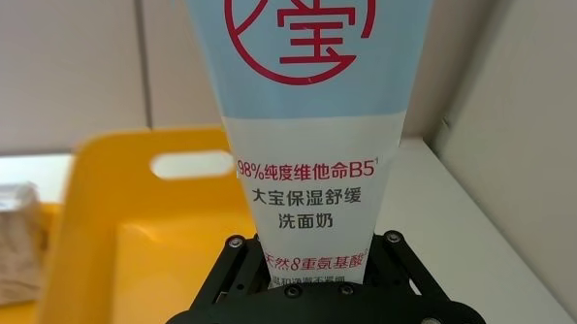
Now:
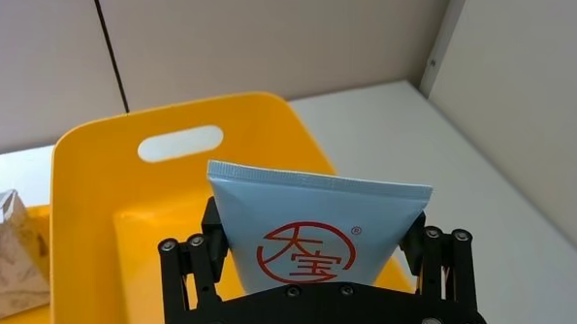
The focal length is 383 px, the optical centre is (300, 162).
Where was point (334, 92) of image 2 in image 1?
hidden
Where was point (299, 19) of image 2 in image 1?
hidden
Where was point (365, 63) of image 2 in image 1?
hidden
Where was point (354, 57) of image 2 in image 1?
hidden
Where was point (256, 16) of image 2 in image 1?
hidden
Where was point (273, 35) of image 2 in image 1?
hidden
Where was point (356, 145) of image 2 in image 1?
hidden
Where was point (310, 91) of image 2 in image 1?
hidden
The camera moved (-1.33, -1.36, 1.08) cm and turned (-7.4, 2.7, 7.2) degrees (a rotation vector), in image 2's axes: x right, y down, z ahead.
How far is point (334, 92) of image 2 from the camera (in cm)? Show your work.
In image 1: hidden, so can't triangulate
Depth by eye ≈ 56.9 cm
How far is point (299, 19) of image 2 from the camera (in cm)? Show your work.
In image 1: hidden, so can't triangulate
Depth by eye ≈ 45.9 cm
